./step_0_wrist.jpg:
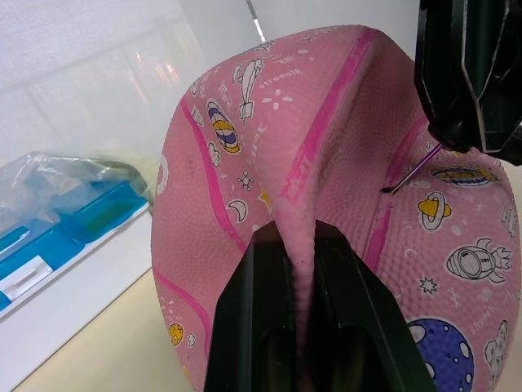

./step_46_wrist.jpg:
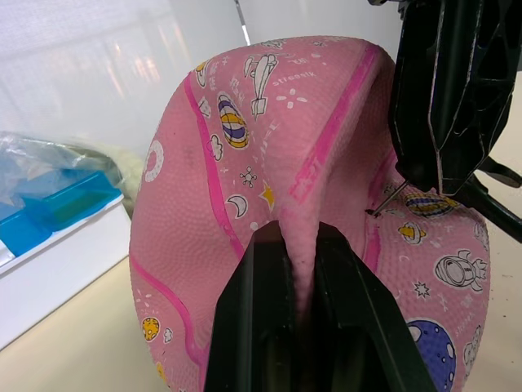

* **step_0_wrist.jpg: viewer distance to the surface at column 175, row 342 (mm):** 143
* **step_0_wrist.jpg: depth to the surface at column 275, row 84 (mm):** 90
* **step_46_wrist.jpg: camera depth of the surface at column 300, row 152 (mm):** 79
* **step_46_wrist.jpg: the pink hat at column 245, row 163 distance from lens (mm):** 114
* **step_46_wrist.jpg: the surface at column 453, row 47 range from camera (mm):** 85
